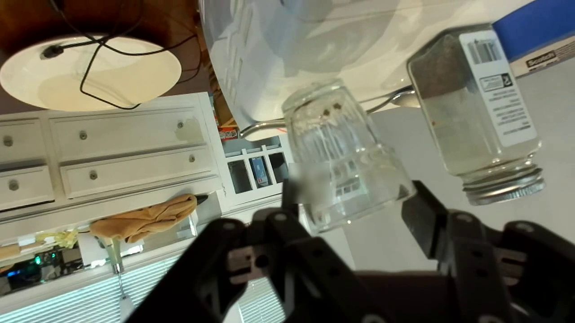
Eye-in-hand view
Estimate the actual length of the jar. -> 105 mm
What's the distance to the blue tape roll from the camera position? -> 192 mm
